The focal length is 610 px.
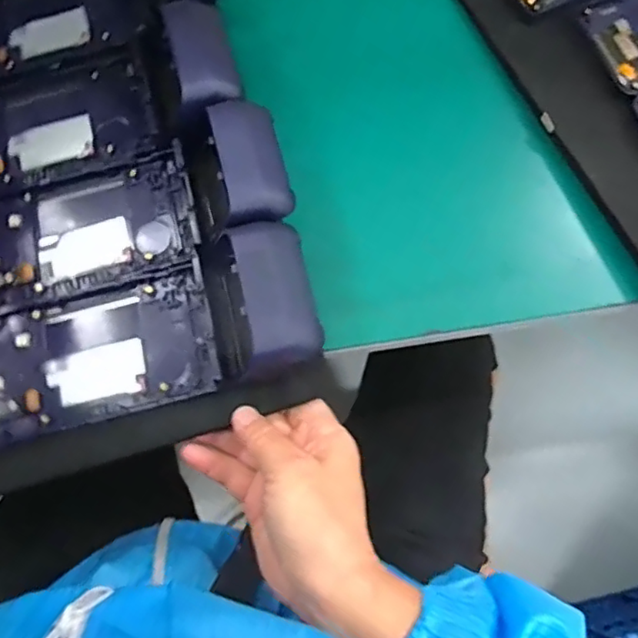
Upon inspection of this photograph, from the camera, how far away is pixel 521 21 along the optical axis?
42.7 centimetres

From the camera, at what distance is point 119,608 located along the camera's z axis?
0.838 ft

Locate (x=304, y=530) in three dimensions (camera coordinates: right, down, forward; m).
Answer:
(-0.007, 0.101, 0.293)

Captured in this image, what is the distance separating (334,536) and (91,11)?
402 millimetres

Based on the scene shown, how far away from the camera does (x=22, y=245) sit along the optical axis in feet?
1.261

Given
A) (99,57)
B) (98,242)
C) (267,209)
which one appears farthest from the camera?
(99,57)

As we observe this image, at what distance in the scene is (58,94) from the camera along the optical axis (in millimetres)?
425

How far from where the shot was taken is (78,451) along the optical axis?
35.0 cm

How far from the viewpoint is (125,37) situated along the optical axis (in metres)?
0.431

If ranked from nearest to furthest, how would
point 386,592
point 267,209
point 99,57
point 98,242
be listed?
1. point 386,592
2. point 267,209
3. point 98,242
4. point 99,57

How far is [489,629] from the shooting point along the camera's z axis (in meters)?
0.280

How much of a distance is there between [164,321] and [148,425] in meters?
0.062

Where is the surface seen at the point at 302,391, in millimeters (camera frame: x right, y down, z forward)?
(-10, 42, 357)

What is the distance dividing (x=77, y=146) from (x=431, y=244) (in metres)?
0.247

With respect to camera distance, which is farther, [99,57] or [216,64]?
[99,57]

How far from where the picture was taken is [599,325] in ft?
3.563

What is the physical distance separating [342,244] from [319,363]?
92mm

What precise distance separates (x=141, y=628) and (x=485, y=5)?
1.457 feet

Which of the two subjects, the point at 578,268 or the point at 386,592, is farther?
the point at 578,268

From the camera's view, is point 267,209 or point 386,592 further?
point 267,209

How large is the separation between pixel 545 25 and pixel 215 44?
0.230 m

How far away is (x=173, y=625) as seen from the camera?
9.62 inches

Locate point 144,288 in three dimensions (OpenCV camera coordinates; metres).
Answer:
(-0.107, -0.019, 0.372)
